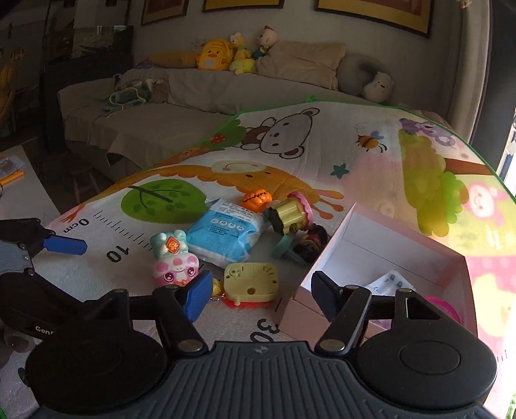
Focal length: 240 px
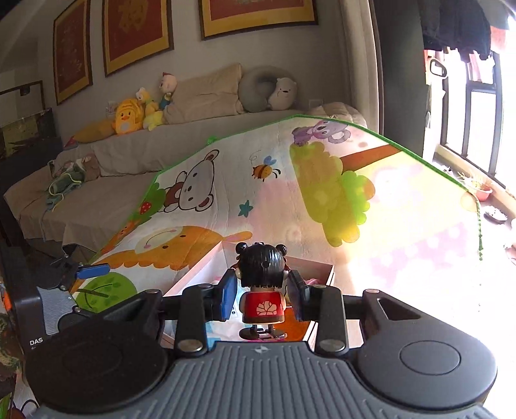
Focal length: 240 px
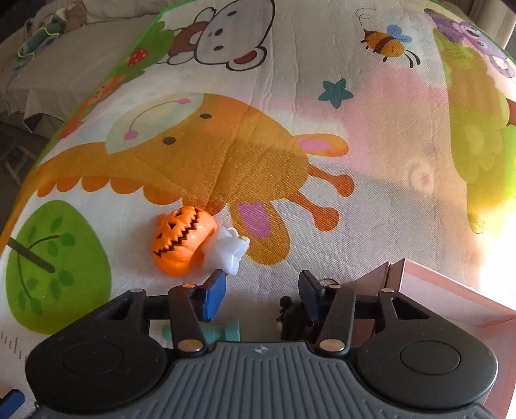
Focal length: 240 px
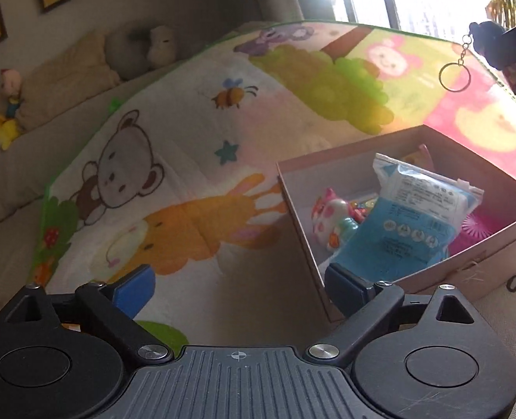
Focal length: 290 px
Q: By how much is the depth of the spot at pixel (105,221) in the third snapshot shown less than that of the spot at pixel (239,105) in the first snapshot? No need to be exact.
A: 1.11 metres.
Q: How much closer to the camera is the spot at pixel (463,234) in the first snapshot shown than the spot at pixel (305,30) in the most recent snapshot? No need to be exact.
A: 0.17 metres.
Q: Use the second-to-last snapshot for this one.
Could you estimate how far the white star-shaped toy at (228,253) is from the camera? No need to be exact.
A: Roughly 0.17 metres.
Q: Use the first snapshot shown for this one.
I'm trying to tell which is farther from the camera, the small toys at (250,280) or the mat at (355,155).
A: The mat.
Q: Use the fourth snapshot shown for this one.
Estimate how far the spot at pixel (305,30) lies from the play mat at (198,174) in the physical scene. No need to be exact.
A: Roughly 0.36 metres.
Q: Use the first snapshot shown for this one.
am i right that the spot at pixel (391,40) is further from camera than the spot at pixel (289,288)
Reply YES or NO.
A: YES.
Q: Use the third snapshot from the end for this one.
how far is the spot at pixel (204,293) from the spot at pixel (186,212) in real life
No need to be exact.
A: Roughly 0.66 metres.
